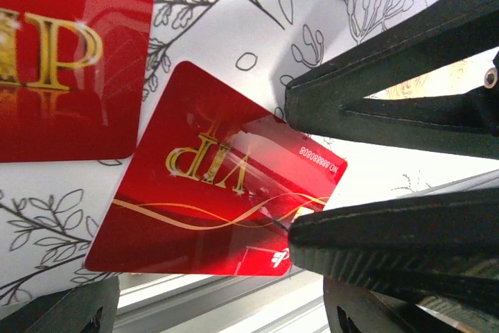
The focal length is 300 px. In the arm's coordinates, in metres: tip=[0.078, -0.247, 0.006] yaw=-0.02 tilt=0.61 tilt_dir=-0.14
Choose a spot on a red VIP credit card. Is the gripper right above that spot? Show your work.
Red VIP credit card: at (226, 173)
Where the gripper would land: (215, 266)
Error right in the picture ≈ 0.004 m
Error up in the picture ≈ 0.033 m
Picture right, in the arm's axes = (cos(yaw), sin(yaw)) = (cos(-0.02), sin(-0.02)) = (1.000, -0.020)
Picture up, in the arm's axes = (-sin(yaw), cos(yaw)) = (0.020, 1.000)
Move = error right · picture right + error up · picture up = 0.004 · (1.000, -0.020) + 0.033 · (0.020, 1.000) = (0.005, 0.033) m
New position = tip + move = (0.078, -0.247) + (0.005, 0.033) = (0.083, -0.214) m
Distance to move = √(0.005² + 0.033²) = 0.033 m
Lined up (within 0.02 m)? 0.033 ≥ 0.02, so no
